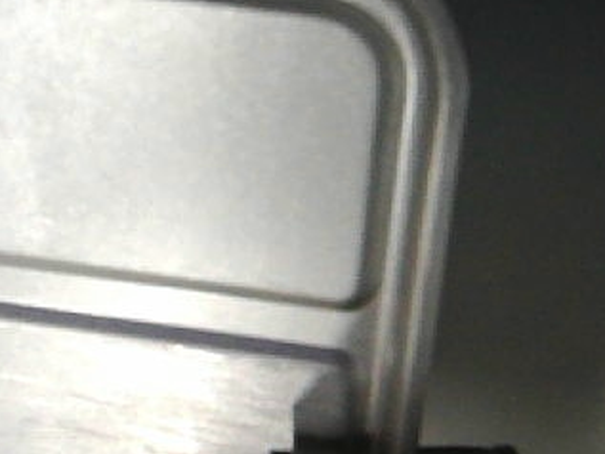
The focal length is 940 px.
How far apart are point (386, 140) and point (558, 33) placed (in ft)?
0.63

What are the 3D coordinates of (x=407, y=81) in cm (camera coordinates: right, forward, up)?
(1.2, 11.0, 1.7)

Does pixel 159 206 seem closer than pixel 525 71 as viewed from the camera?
Yes

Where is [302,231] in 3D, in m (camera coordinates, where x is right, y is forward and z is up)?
(0.000, 0.117, -0.001)

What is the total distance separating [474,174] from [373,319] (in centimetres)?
17.6

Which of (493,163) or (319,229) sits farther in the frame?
(493,163)

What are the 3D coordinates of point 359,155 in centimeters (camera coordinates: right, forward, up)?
(0.7, 11.4, 0.9)

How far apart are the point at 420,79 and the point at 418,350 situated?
0.106 ft

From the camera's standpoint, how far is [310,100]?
0.11 m

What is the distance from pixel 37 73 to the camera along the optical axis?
0.394ft

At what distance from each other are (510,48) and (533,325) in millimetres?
85

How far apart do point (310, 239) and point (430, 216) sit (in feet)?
0.05

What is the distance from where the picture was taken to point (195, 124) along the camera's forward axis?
11.8cm

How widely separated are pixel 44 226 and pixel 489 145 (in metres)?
0.18

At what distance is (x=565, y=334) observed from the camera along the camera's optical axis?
0.28 m

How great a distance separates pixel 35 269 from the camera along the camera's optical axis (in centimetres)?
12.6

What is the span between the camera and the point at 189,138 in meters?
0.12

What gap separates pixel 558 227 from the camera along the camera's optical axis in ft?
0.93

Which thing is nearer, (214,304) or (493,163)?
(214,304)

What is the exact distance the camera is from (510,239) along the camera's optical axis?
283 millimetres

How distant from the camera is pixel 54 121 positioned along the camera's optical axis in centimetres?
12.1
